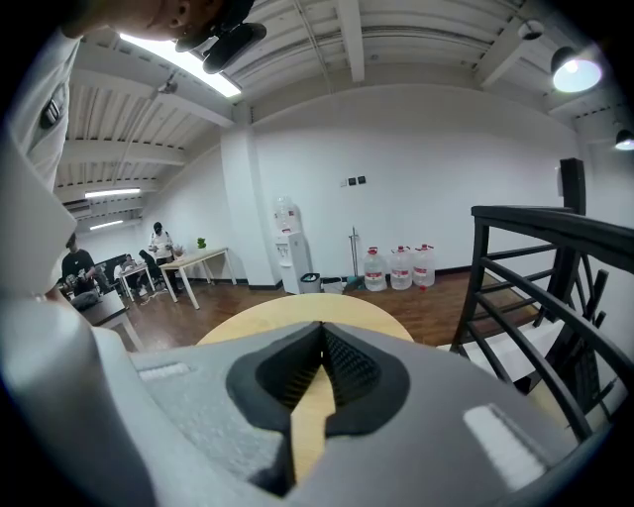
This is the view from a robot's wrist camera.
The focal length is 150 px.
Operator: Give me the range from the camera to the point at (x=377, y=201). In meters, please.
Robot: 1.66 metres.
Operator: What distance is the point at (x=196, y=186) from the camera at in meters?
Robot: 2.22 metres.
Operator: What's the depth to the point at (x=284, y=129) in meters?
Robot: 1.61 metres.
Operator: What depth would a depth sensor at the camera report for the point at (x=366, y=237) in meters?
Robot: 1.80 metres.
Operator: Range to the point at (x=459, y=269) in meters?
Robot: 1.62 metres.
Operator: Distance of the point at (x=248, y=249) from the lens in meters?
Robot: 2.02 metres.
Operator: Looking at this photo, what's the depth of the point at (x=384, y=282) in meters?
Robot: 1.78 metres.
